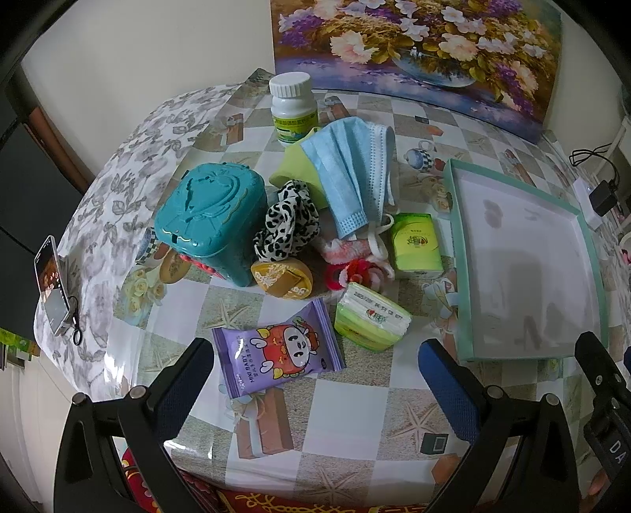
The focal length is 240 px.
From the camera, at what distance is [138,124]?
0.494 metres

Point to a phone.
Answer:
(51, 286)

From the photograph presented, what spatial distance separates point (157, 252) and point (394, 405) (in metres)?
0.296

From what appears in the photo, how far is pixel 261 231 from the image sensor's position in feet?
0.589

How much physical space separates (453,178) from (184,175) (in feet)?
1.204

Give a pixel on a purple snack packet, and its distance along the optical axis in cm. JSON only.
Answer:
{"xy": [278, 353], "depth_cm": 18.1}

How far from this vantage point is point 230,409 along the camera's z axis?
177mm

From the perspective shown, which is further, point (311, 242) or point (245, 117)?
point (245, 117)

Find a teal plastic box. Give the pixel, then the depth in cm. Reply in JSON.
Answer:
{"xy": [209, 217], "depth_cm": 16.4}

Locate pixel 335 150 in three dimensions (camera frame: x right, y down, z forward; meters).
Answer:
(0.016, -0.091, 0.166)

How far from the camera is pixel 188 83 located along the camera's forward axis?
0.406 m

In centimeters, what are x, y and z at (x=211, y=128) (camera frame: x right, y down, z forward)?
(-18.1, -25.0, 34.3)

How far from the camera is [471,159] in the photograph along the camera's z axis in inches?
10.62

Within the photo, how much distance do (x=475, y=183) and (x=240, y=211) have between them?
0.934 ft

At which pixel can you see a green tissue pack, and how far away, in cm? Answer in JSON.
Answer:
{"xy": [371, 322], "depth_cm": 14.9}

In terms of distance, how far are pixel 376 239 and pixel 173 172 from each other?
0.312 m

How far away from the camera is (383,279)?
19.2 cm

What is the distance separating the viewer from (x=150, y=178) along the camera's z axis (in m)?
0.306

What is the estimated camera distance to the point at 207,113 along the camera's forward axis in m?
0.368

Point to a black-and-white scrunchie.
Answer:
(286,223)

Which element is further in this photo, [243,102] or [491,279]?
[243,102]

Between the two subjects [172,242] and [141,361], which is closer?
[172,242]

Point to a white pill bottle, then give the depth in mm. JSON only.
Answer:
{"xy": [294, 109], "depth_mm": 243}
